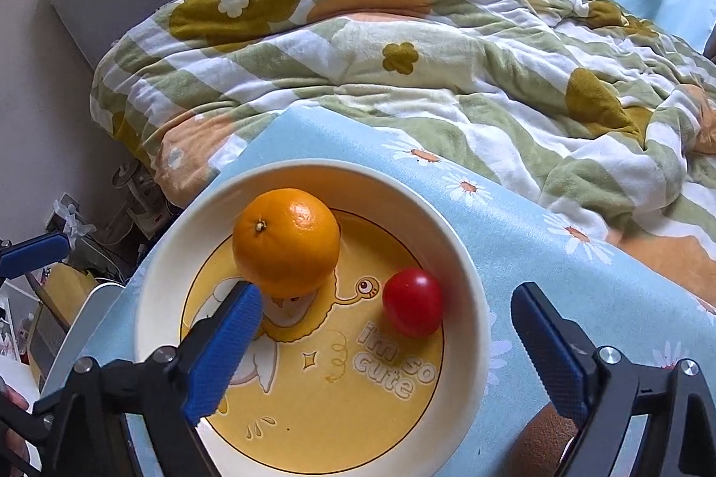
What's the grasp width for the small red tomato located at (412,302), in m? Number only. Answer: 0.030
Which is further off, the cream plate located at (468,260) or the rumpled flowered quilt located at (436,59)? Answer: rumpled flowered quilt
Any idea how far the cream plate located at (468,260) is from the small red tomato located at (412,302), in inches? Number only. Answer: 1.3
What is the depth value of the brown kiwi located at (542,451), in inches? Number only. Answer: 4.0
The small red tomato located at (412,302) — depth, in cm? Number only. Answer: 14.9
